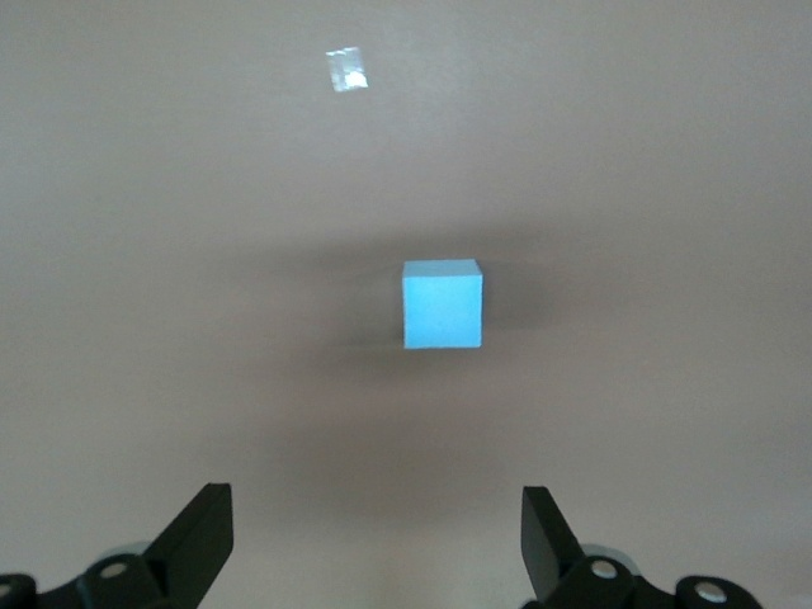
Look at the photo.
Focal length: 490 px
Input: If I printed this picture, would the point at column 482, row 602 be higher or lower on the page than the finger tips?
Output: lower
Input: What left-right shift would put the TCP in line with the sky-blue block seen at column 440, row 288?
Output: 3.4 cm to the right
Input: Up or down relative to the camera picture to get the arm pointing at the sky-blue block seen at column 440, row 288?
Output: up
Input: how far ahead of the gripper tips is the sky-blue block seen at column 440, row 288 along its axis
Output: about 23.3 cm
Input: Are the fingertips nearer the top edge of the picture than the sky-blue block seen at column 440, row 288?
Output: no
